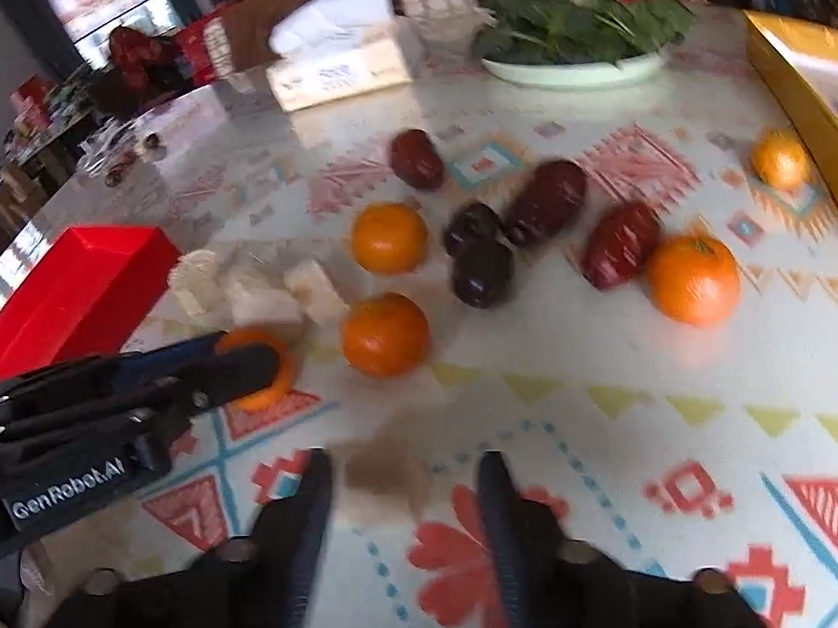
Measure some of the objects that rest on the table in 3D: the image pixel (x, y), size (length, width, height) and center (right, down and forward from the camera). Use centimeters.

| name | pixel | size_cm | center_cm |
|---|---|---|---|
| dark purple fruit | [483, 270] | [2.6, 2.1, 2.3] | [2.8, -1.3, 18.8] |

